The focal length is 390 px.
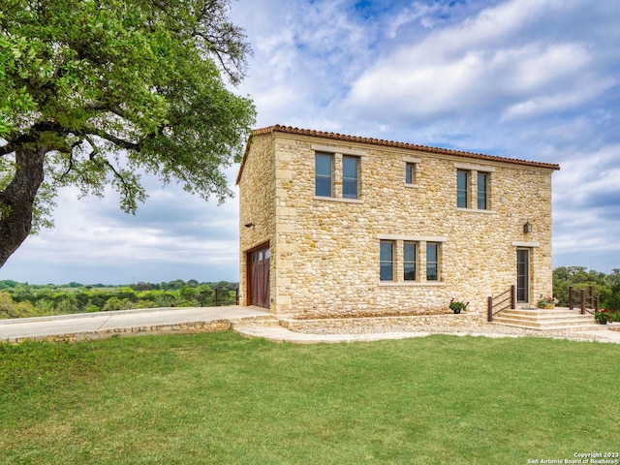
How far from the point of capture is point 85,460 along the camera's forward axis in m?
3.93

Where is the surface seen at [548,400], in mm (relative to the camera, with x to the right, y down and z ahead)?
(3501, 2464, 5789)

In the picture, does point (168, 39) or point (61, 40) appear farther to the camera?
point (168, 39)

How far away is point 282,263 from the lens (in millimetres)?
12953

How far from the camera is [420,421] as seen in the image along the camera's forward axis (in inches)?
194

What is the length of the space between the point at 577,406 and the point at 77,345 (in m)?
10.1

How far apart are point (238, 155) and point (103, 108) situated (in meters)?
3.60

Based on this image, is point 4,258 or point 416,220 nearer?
point 4,258

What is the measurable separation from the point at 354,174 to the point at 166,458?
466 inches

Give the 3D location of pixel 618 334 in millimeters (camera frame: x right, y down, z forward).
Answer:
(9811, 3250, 12555)

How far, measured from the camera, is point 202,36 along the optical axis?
39.9ft

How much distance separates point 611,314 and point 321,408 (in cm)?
1563

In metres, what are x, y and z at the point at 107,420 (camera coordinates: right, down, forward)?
(-2.53, 2.35, 4.92)

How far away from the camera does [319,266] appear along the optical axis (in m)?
13.5

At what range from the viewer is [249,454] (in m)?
4.01

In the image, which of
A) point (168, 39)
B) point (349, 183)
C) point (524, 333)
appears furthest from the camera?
point (349, 183)

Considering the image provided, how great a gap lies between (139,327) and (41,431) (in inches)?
251

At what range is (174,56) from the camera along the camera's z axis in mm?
8914

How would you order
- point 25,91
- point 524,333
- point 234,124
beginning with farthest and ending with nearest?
1. point 524,333
2. point 234,124
3. point 25,91

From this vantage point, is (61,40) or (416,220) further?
(416,220)

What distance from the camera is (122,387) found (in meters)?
6.32

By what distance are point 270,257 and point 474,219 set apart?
8.50 metres

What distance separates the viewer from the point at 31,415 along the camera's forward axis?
5.19m
